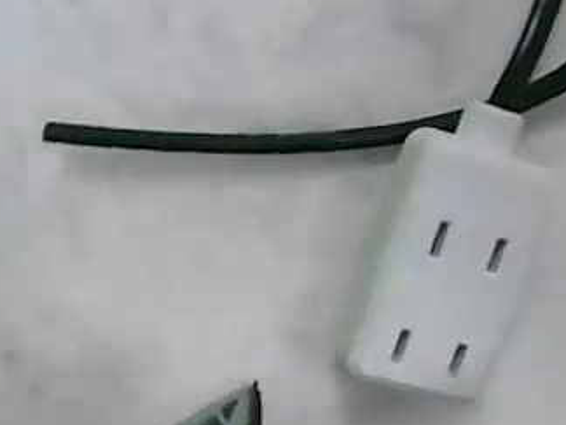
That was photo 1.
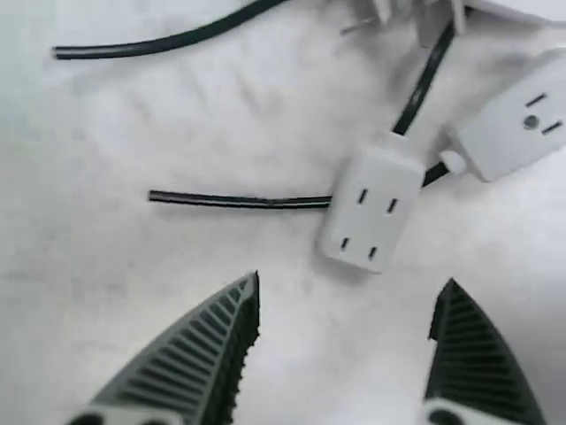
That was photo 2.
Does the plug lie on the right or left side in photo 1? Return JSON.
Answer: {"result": "right"}
